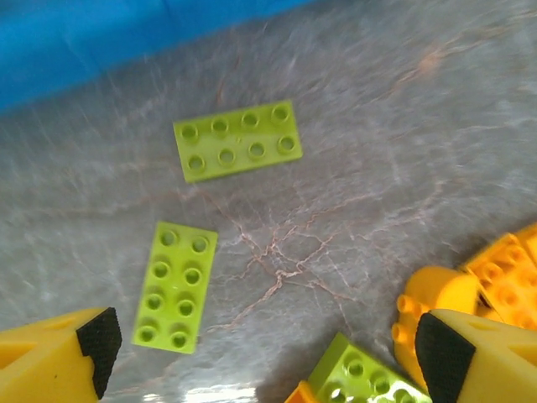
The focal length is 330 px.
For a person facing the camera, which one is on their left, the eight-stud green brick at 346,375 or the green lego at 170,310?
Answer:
the eight-stud green brick
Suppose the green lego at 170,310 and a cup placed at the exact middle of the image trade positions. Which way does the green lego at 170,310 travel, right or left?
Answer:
right
